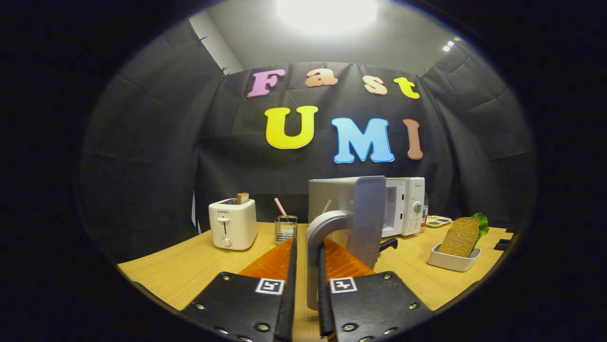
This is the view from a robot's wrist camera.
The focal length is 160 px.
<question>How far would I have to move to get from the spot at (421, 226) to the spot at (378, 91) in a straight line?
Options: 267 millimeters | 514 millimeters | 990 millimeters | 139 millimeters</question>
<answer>990 millimeters</answer>
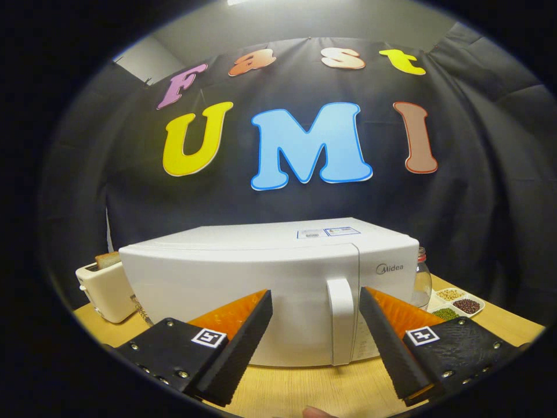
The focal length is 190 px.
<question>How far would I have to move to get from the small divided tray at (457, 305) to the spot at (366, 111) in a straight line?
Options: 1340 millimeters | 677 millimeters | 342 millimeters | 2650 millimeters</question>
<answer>677 millimeters</answer>
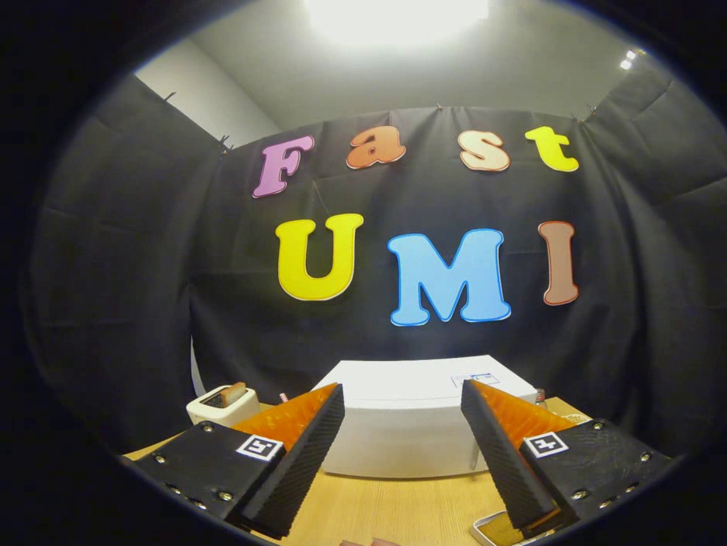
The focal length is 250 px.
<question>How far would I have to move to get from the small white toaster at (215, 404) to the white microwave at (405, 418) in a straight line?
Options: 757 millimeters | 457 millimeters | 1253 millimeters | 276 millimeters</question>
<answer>457 millimeters</answer>
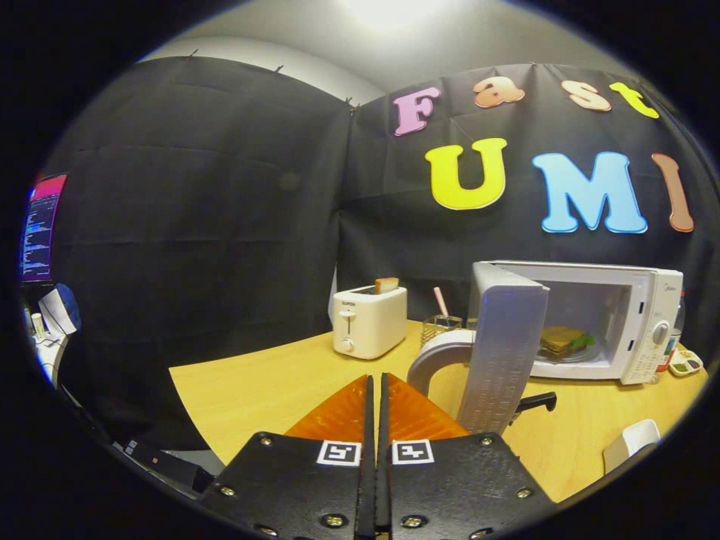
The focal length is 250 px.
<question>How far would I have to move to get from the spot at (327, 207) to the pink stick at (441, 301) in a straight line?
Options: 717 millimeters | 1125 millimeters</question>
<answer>717 millimeters</answer>
